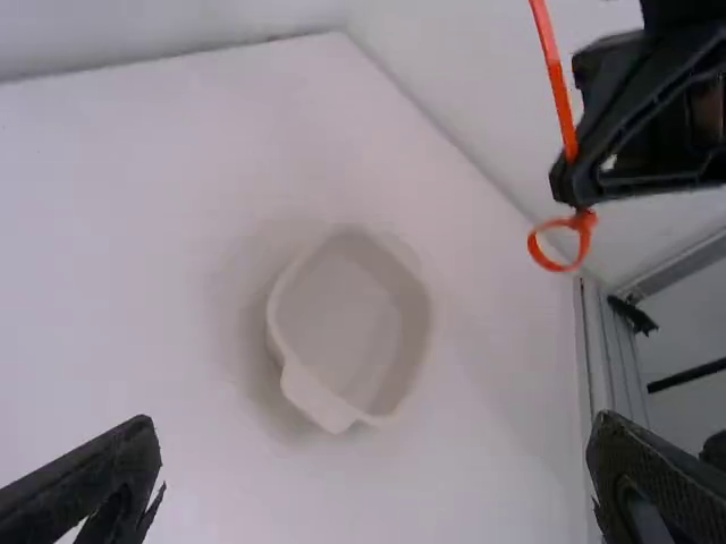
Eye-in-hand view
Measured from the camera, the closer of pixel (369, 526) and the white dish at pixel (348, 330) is pixel (369, 526).
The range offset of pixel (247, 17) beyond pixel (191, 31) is 79 millimeters.
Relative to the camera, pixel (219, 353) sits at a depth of 317 millimeters.
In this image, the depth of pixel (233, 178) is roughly 428 millimeters.
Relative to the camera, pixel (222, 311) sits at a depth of 339 millimeters.
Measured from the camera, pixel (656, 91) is 166 millimeters away.
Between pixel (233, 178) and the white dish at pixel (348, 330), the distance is 185 millimeters.
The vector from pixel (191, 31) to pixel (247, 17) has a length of 109 millimeters.
